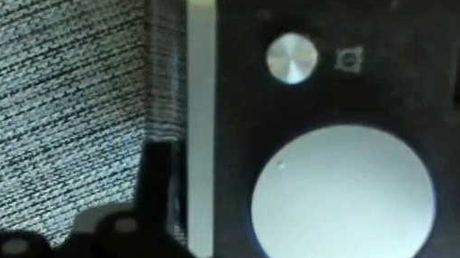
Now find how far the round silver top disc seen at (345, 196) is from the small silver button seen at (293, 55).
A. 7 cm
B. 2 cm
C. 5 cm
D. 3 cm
D. 3 cm
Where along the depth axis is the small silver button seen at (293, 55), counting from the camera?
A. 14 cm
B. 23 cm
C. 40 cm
A. 14 cm
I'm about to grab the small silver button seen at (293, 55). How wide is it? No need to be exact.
1 cm.
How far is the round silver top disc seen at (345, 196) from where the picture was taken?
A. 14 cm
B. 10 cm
A. 14 cm
